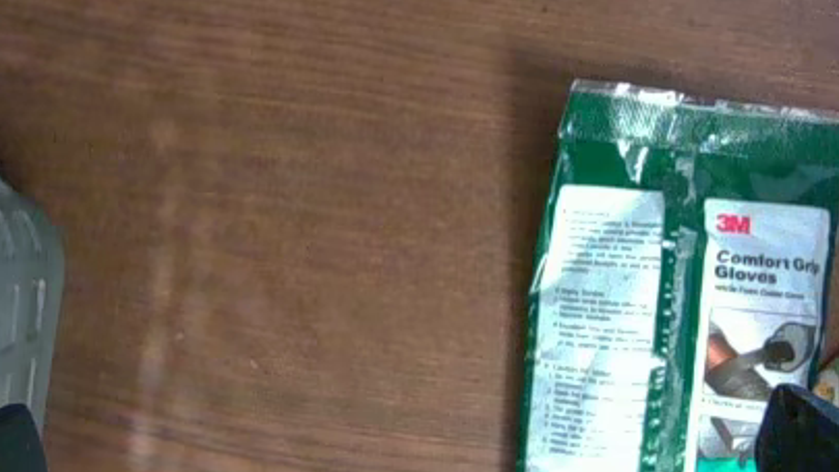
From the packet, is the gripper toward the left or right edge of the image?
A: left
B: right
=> A
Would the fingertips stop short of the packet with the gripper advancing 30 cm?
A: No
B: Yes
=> A
